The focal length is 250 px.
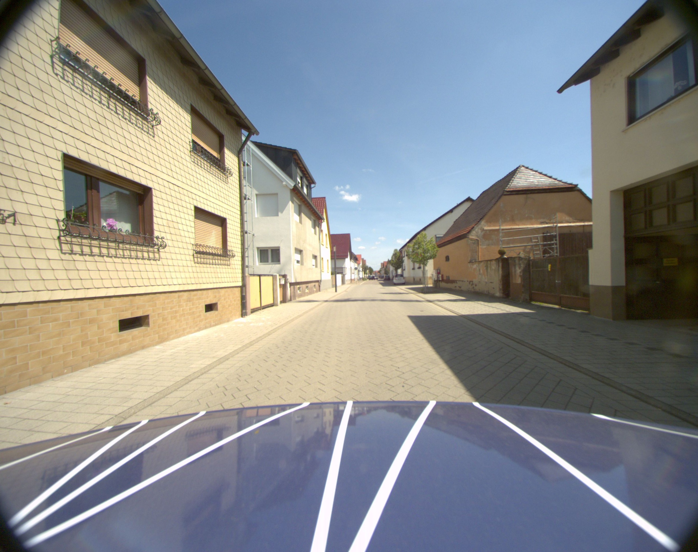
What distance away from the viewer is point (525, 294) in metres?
11.1

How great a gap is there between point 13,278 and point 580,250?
23692 mm

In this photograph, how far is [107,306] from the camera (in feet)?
15.0

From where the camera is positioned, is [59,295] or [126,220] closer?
[59,295]

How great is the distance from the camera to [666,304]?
6674 millimetres

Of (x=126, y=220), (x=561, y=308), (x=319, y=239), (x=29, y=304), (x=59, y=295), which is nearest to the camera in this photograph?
(x=29, y=304)

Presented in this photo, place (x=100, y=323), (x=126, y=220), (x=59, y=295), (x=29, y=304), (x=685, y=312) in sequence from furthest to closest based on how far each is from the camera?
(x=685, y=312)
(x=126, y=220)
(x=100, y=323)
(x=59, y=295)
(x=29, y=304)

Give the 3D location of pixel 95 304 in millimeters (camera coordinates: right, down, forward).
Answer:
(-4513, 458, 4344)

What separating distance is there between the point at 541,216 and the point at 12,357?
22546mm

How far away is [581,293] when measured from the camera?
836 cm

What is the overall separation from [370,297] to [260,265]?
7539mm

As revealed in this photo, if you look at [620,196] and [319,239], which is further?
[319,239]

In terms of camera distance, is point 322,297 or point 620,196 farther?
point 322,297

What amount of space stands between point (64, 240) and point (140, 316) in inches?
74.0

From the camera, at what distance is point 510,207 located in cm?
1676

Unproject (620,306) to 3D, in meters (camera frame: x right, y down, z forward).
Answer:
(7.56, 0.77, 6.86)

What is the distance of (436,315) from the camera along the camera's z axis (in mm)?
9313

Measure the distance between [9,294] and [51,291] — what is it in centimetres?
43

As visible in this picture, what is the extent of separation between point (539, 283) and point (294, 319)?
413 inches

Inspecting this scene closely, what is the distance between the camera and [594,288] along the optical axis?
7.44 m

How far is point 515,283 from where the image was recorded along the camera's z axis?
11.7 meters

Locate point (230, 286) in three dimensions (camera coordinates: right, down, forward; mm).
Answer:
(-4169, 262, 8551)

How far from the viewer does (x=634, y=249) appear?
6739 mm
